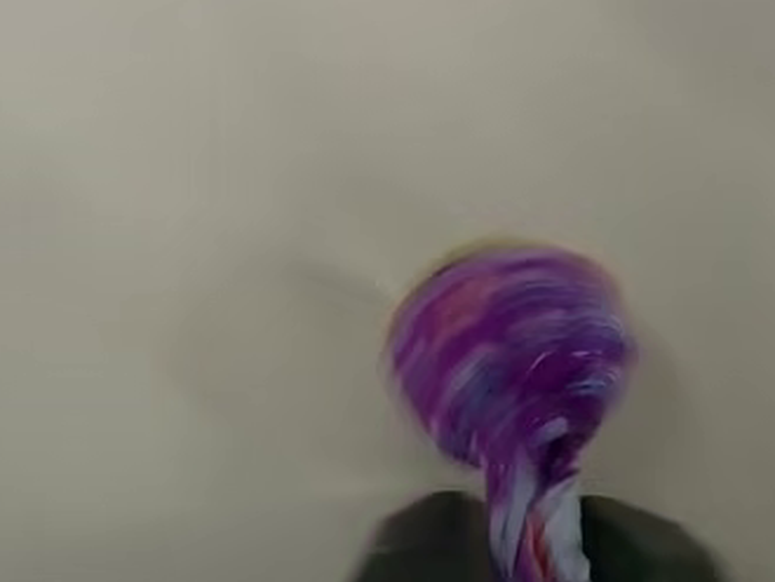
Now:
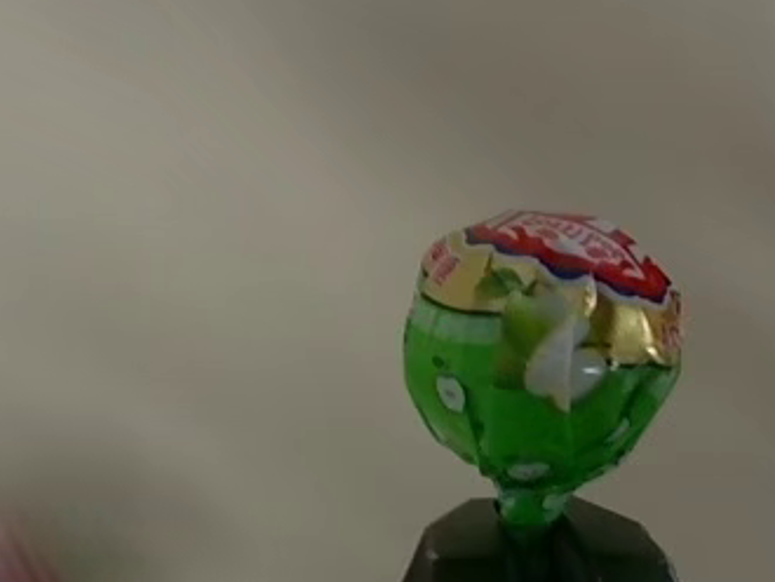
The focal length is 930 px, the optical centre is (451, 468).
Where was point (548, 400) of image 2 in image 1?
moved
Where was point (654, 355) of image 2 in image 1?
moved
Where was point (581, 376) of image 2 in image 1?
moved
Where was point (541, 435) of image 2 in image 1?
moved
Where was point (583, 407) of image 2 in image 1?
moved
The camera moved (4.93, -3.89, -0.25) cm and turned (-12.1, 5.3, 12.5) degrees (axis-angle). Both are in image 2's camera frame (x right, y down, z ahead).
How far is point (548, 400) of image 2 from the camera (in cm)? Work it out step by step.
Match in image 1: it moved, so can't triangulate
Depth ~ 8.0 cm
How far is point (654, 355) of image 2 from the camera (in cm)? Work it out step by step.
Match in image 1: it moved, so can't triangulate
Depth ~ 8.0 cm
